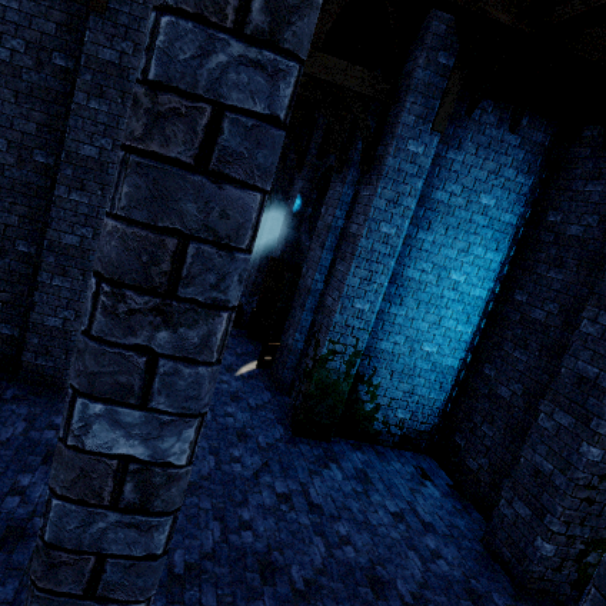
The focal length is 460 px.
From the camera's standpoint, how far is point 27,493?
5505mm

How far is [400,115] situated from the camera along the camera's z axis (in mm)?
8028

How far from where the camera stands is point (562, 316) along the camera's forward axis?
26.9 feet

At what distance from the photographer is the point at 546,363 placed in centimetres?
827

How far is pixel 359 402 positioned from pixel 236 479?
11.1ft

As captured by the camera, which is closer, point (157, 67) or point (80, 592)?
point (157, 67)

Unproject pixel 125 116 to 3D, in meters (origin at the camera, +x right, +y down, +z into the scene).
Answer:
(-2.86, -2.99, 6.95)

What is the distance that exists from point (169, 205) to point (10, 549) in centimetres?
526

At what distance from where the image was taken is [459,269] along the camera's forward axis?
9.42m

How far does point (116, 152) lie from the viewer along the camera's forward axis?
7055 mm

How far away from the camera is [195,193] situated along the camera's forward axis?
138 cm

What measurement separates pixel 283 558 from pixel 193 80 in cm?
622

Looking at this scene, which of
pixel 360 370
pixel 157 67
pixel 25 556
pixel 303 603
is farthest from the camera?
pixel 360 370

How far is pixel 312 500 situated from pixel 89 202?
6062mm

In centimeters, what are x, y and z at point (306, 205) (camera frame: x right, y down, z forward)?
(5, -292, 1353)

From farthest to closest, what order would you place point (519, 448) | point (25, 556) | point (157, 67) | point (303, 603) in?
point (519, 448)
point (303, 603)
point (25, 556)
point (157, 67)

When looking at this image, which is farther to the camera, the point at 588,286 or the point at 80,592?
the point at 588,286

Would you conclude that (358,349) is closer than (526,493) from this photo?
No

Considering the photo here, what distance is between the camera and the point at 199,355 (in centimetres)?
153

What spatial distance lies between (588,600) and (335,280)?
21.6 feet

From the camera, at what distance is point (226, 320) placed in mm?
1546

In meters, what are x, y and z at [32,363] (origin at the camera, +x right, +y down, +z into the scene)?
(-4.80, 1.07, 7.65)

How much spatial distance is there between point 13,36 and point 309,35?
299 inches
